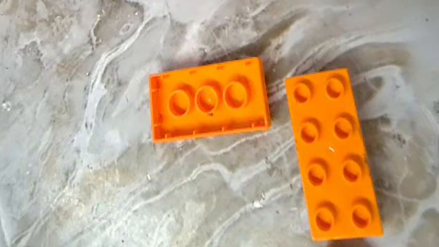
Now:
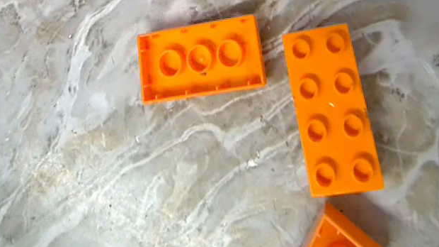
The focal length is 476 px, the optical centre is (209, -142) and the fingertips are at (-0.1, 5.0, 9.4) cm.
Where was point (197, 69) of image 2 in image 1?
[204, 109]
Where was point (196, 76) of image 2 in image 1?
[204, 116]
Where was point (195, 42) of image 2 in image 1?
[203, 83]
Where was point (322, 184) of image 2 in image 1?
[322, 229]
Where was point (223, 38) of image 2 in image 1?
[229, 80]
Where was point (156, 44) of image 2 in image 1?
[166, 84]
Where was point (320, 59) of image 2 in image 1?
[320, 104]
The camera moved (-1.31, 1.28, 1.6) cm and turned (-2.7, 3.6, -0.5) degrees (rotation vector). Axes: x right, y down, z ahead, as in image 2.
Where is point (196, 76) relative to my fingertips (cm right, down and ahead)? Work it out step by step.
Match in image 1: (204, 116)
Lens distortion: small
With the camera's turn undone = (204, 116) rotated by (2.7, -3.6, 0.5) degrees = (172, 88)
Disparity in x = 172 - 196 = -24 px
Pixels from centre = 172 - 209 = -37 px
Depth = (focal length × move right - pixels from centre × move ahead) / disparity = (476 × (-1.31) - (-37) × 1.6) / (-24) = (-623.56 - (-59.2)) / (-24) = -564.36 / (-24) = 23.5 cm
Right of the camera ≈ -0.6 cm
Down from the camera ≈ 10.0 cm
From the fingertips = (right, down, depth) - fingertips = (-0.6, 10.0, 23.5) - (-0.1, 5.0, 9.4) = (-0.5, 5.0, 14.1) cm
Between the fingers? no
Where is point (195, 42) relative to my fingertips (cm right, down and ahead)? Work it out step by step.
Match in image 1: (203, 83)
Lens distortion: small
With the camera's turn undone = (203, 83) rotated by (2.7, -3.6, 0.5) degrees = (172, 57)
Disparity in x = 172 - 195 = -23 px
Pixels from centre = 172 - 209 = -37 px
Depth = (focal length × move right - pixels from centre × move ahead) / disparity = (476 × (-1.31) - (-37) × 1.6) / (-23) = (-623.56 - (-59.2)) / (-23) = -564.36 / (-23) = 24.5 cm
Right of the camera ≈ -0.7 cm
Down from the camera ≈ 8.9 cm
From the fingertips = (right, down, depth) - fingertips = (-0.7, 8.9, 24.5) - (-0.1, 5.0, 9.4) = (-0.6, 3.9, 15.1) cm
Between the fingers? no
